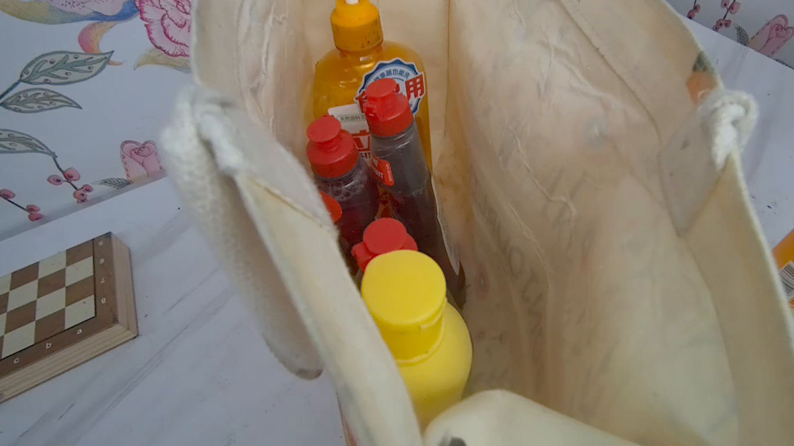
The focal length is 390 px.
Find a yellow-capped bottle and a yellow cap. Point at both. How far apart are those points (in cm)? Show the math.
Yellow-capped bottle: at (365, 59), depth ≈ 27.5 cm
Yellow cap: at (404, 278), depth ≈ 12.0 cm
Difference across the image ≈ 13.7 cm
Depth difference = 27.5 - 12.0 = 15.5 cm
Distance = sqrt(difference across the image^2 + depth difference^2) = sqrt(13.7^2 + 15.5^2) = 20.7 cm
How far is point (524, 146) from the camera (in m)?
0.234
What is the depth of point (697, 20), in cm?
71.7
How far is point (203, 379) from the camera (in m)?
0.361
